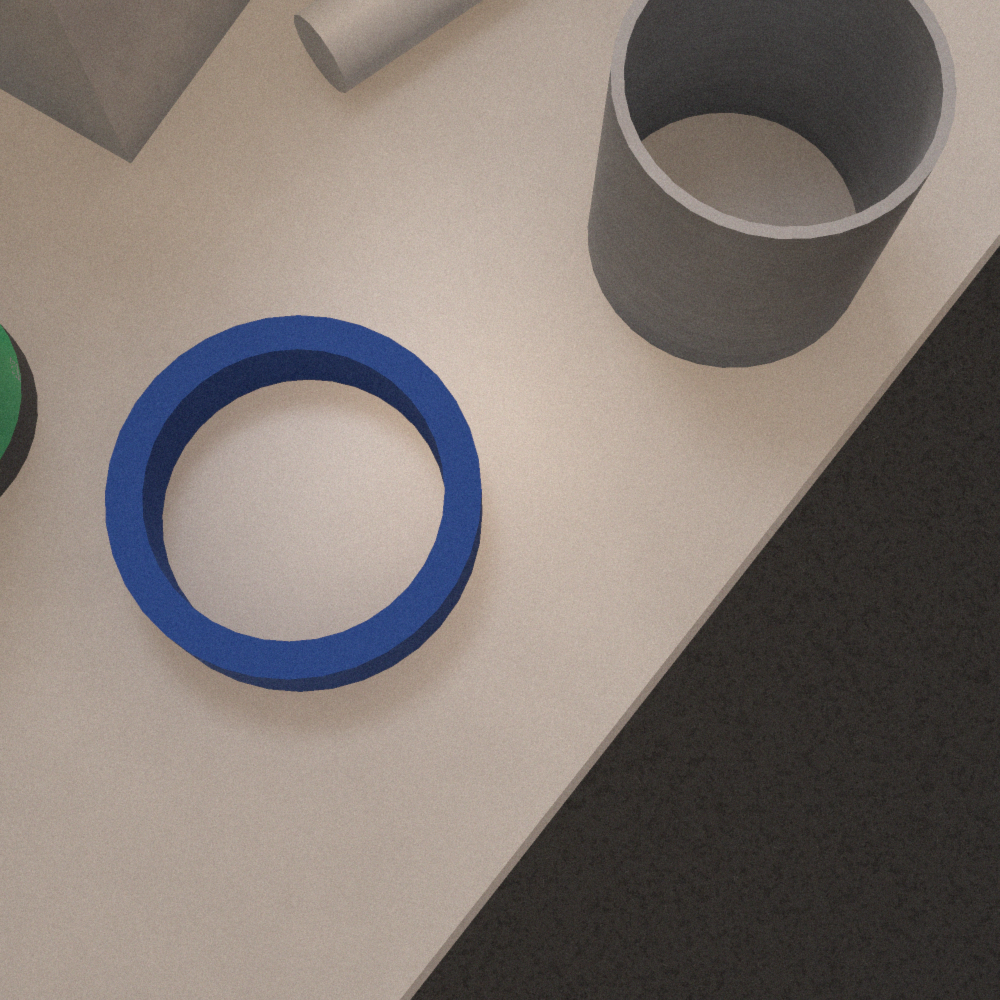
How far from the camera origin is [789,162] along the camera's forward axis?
42.2cm

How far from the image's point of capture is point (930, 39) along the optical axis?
0.343 m

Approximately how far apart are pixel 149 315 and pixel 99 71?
66 millimetres

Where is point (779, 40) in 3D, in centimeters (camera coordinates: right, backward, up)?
(7.2, -38.7, 11.9)

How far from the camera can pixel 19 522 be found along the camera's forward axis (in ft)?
1.307

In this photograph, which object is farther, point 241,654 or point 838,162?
point 838,162

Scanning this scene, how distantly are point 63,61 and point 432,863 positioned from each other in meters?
0.223

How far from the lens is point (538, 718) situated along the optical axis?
386 mm

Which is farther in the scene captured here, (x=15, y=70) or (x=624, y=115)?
(x=15, y=70)

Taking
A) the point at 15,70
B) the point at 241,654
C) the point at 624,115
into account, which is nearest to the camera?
the point at 624,115

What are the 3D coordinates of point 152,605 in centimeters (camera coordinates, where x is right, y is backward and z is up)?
(-8.6, -36.9, -2.6)

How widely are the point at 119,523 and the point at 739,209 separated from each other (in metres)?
0.189

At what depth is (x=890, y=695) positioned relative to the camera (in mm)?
1079

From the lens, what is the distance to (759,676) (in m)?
1.082

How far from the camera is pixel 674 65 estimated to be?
0.391 meters

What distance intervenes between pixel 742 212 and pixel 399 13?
0.360 ft

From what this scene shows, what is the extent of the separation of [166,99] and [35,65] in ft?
0.133

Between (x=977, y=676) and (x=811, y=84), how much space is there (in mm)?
770

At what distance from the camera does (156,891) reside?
0.375m

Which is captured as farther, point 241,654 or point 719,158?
point 719,158

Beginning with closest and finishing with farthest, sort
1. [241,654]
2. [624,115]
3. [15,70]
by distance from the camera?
[624,115], [241,654], [15,70]

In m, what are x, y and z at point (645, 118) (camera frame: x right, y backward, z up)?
(0.040, -0.410, 0.105)

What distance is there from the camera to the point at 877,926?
103.9 centimetres
